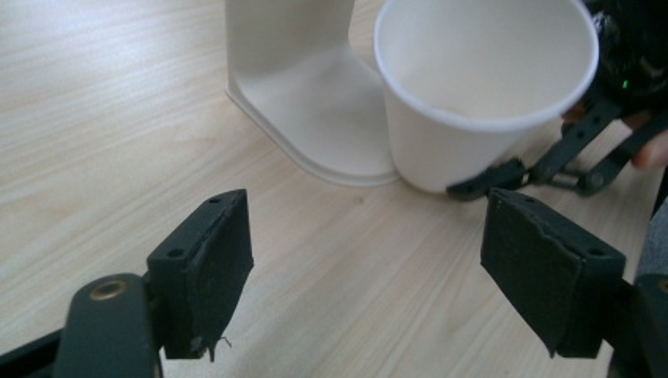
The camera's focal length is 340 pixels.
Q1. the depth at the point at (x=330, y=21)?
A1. 24 cm

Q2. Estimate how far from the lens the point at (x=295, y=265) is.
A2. 17 cm

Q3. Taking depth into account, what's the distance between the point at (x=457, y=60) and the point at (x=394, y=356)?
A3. 16 cm

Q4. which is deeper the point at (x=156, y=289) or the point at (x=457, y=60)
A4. The point at (x=457, y=60)

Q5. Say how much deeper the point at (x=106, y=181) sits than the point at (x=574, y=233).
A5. 11 cm

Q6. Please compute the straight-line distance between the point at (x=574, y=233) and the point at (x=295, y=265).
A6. 13 cm

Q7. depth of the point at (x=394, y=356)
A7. 15 cm

